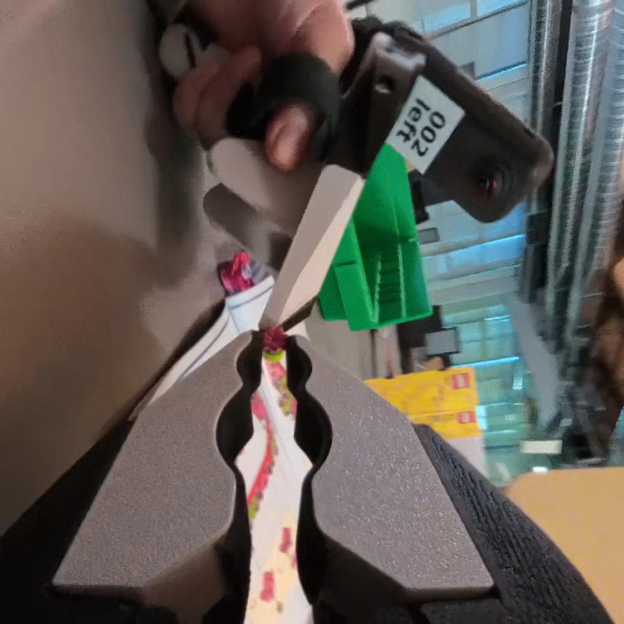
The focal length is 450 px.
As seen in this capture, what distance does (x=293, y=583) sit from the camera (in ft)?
0.739

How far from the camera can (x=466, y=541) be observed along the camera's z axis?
68 mm

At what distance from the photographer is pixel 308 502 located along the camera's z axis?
73 millimetres

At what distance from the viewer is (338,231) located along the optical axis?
6.72 inches

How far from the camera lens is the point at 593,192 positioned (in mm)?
5494

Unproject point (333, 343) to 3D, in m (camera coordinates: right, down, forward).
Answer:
(0.019, 0.038, 0.481)

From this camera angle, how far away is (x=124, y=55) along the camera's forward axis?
0.629 ft

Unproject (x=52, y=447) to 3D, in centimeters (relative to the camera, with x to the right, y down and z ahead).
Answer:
(-6.9, 3.6, 10.9)

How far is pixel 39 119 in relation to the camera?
13.5cm

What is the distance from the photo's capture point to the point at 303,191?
0.179m

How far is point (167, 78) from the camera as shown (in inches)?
8.86
